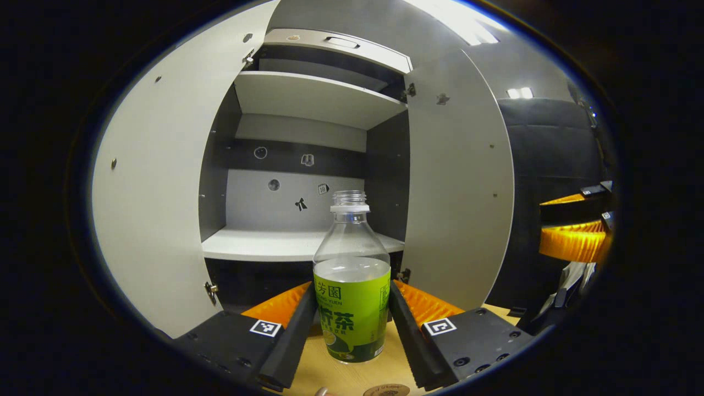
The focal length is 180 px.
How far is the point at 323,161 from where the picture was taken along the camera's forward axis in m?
0.608

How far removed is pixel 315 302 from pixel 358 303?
4.3 centimetres

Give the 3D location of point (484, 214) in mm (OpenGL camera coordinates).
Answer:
(233, -29, -244)

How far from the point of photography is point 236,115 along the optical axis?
1.362 feet

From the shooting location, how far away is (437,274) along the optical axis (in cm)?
32.1

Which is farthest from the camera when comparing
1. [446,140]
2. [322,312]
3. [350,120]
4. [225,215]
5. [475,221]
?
[350,120]

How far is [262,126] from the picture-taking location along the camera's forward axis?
0.511 m

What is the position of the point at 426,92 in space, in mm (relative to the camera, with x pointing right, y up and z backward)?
(201, 327, -356)

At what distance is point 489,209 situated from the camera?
23.4 cm

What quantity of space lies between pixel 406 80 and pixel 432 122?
0.236 metres

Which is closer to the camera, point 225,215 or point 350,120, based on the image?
point 225,215

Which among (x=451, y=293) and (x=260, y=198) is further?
(x=260, y=198)

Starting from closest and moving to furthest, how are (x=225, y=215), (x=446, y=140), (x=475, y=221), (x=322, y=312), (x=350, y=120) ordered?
1. (x=322, y=312)
2. (x=475, y=221)
3. (x=446, y=140)
4. (x=225, y=215)
5. (x=350, y=120)

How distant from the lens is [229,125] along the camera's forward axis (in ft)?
1.223

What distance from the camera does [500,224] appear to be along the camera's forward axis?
0.212 meters

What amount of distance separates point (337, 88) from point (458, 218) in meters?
0.456

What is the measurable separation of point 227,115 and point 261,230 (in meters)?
0.395

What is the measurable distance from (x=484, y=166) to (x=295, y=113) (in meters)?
0.582

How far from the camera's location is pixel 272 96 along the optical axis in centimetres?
39.5

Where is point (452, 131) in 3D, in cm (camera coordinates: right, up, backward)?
(21.5, 16.6, -30.6)

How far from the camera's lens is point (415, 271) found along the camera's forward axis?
380mm

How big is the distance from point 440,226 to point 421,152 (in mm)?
207

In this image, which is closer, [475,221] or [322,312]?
[322,312]
